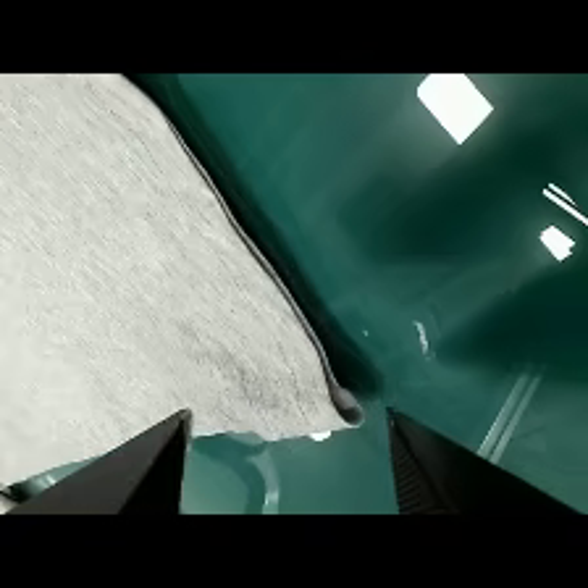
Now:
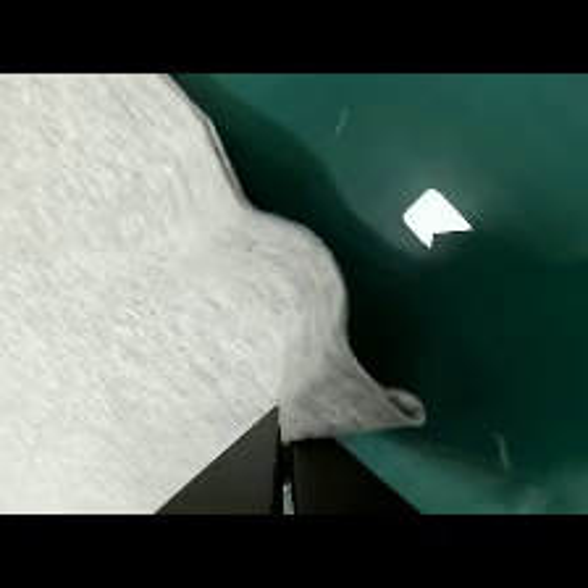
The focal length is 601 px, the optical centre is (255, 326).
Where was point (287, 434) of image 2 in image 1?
moved
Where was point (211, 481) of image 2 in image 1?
on the gripper
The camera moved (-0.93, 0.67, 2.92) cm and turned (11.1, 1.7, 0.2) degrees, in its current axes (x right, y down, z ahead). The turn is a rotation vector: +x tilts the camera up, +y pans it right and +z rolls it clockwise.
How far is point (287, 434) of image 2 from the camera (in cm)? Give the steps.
In image 1: it moved, so can't triangulate
Depth ≈ 17.1 cm
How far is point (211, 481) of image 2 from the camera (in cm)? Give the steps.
In image 1: it moves with the camera, so can't triangulate
Depth ≈ 14.0 cm
